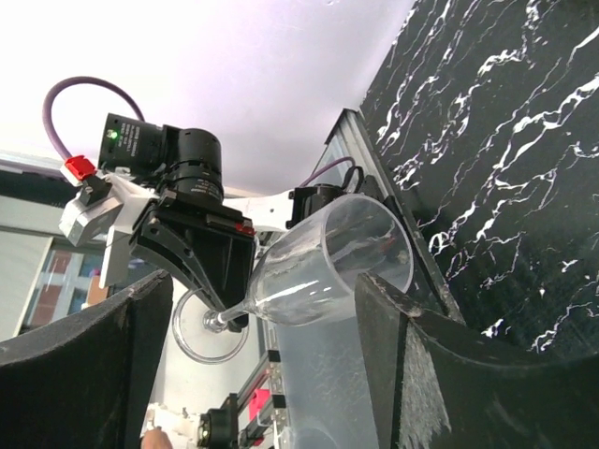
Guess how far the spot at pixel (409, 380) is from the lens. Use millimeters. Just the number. 90
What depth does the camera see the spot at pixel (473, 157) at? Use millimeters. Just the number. 501
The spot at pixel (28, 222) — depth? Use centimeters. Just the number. 302.9
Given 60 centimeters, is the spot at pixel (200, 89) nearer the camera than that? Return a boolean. False
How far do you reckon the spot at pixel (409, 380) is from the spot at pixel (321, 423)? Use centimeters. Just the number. 71.5
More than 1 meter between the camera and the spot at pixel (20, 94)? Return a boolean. False
